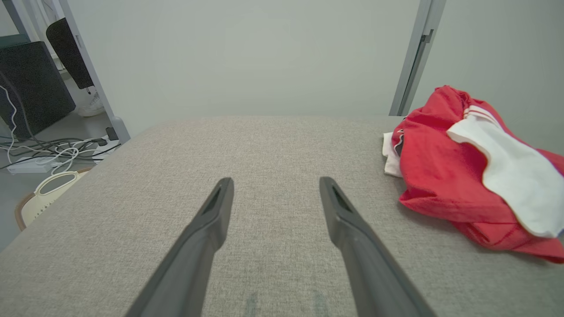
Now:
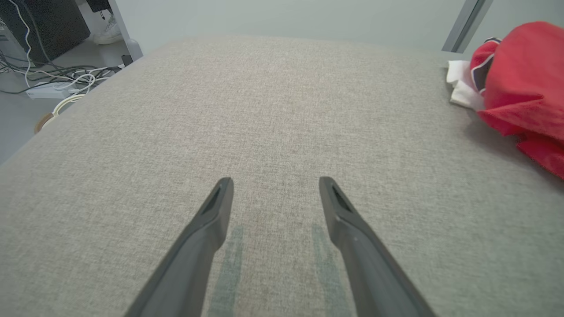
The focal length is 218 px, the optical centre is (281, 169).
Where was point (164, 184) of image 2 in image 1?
[140, 282]
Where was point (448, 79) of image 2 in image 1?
[383, 152]
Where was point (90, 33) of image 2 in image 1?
[75, 106]
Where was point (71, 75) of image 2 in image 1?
[54, 148]
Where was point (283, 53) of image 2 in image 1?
[249, 136]
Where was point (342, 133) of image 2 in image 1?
[294, 215]
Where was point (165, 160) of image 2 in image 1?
[141, 257]
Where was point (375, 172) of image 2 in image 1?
[322, 251]
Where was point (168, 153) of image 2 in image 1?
[144, 250]
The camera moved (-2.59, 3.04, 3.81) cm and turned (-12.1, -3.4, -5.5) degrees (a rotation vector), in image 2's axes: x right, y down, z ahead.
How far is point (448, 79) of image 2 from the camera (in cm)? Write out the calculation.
In image 1: (383, 152)
Lens distortion: too large to triangulate
Depth ≈ 23.1 cm
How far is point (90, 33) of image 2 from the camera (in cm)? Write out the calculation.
In image 1: (75, 106)
Lens distortion: too large to triangulate
Depth ≈ 132.6 cm
